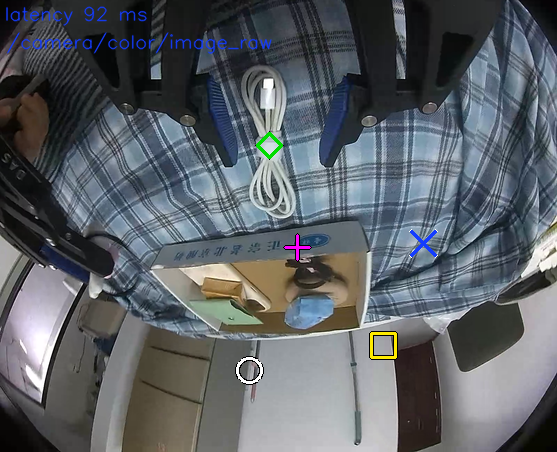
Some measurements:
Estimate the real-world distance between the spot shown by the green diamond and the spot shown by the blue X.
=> ~20.4 cm
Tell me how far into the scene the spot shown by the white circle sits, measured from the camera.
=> ~116.6 cm
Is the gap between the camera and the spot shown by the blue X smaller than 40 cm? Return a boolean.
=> True
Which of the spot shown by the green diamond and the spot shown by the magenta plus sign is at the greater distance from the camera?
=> The spot shown by the magenta plus sign
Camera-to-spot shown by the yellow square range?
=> ~103.0 cm
